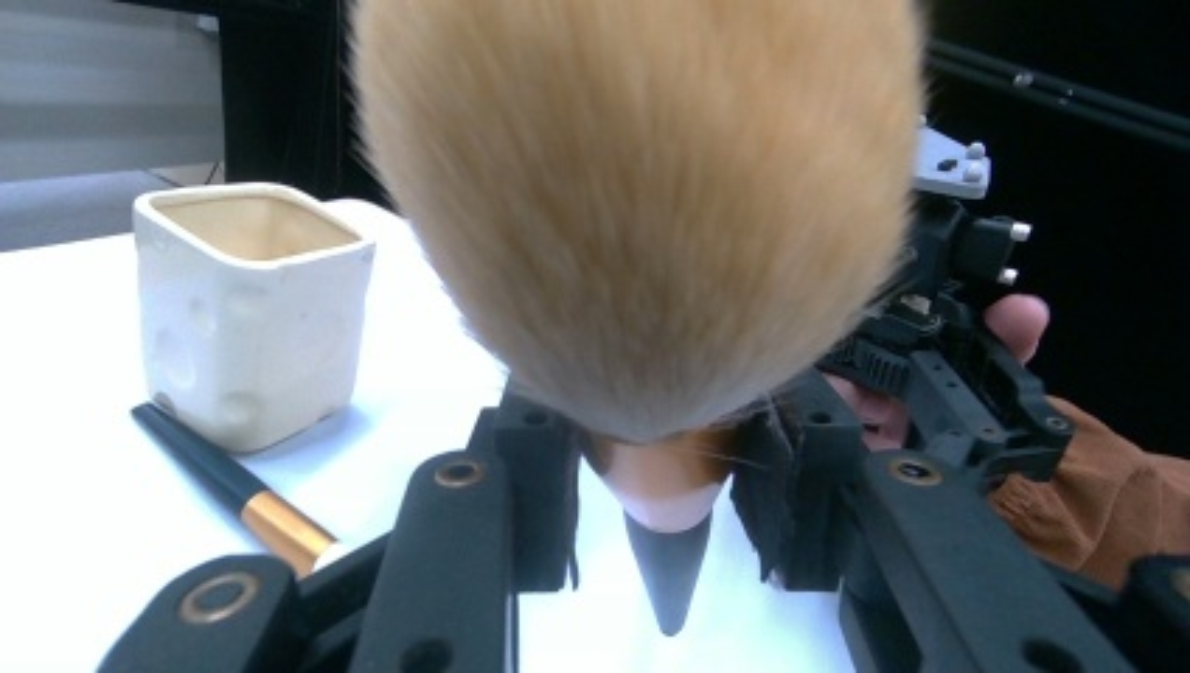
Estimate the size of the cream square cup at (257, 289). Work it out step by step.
Physical size ≈ 13.3 cm
Opposite edges: (251, 186), (267, 444)
Size in pixels = √((267 − 251)² + (444 − 186)²) = 258 px
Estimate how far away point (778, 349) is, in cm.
6.1
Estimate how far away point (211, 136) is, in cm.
150.1
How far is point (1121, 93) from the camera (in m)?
0.826
